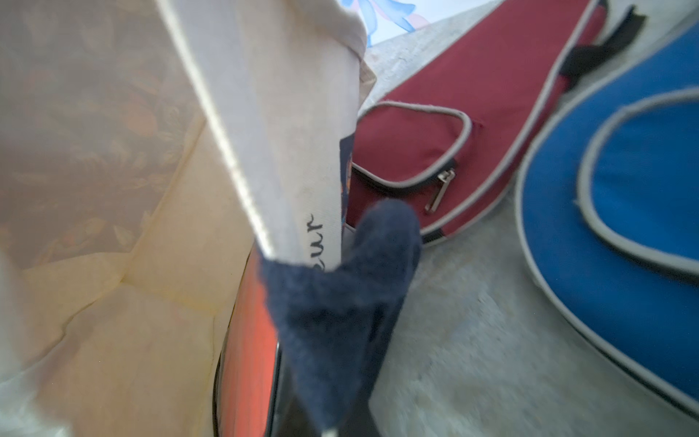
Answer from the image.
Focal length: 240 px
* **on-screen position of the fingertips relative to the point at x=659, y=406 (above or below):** above
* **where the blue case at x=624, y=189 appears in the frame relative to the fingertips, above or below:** above
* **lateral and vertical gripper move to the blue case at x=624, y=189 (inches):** right by 5.0 / up by 2.0
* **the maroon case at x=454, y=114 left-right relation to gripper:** right
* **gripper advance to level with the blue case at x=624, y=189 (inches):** 1.6
